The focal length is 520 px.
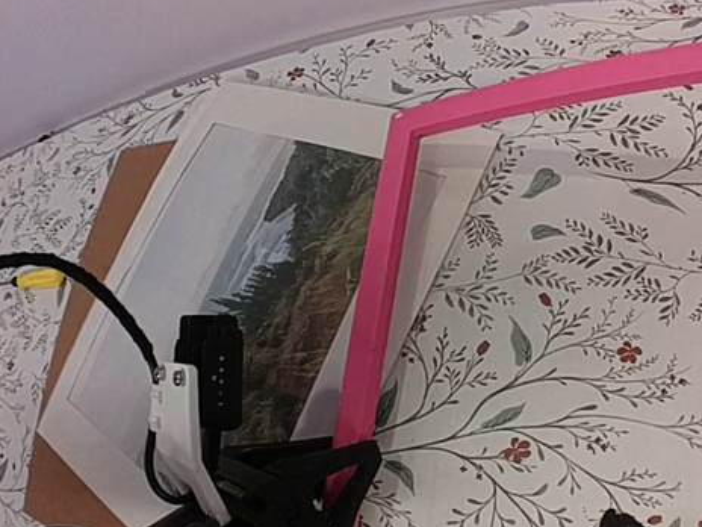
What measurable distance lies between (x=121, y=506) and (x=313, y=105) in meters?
0.386

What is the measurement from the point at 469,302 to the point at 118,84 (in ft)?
1.747

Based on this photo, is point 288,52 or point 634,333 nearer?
point 634,333

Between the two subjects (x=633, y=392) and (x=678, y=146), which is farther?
(x=678, y=146)

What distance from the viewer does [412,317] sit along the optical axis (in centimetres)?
33.9

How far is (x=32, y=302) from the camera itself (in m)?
0.523

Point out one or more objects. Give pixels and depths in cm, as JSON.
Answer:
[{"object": "pale translucent sheet", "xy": [445, 223], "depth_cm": 35.8}]

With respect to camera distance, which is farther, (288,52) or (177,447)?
(288,52)

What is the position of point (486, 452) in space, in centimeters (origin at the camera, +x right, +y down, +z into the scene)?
(8.0, 11.3, 28.7)

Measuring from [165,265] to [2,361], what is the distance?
0.914 ft

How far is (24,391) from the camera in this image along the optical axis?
1.552ft

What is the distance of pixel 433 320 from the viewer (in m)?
0.334

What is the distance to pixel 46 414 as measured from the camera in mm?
438

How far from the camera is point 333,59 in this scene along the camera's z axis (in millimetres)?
478

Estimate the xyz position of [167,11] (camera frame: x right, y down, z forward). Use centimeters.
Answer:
(-20.3, -27.1, 49.2)

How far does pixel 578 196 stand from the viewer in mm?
329

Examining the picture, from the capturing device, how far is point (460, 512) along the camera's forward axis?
0.278 metres

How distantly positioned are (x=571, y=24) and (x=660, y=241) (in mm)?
220
